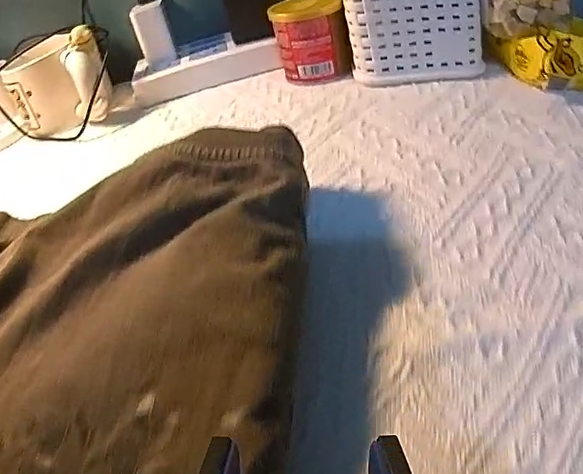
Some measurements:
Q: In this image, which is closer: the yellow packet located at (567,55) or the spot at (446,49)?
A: yellow packet located at (567,55)
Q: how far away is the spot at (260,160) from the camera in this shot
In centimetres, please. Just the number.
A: 21.4
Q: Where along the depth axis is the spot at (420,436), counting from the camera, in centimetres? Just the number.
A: 14.8
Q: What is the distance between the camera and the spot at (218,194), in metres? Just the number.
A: 0.209
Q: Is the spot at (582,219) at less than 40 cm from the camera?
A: yep
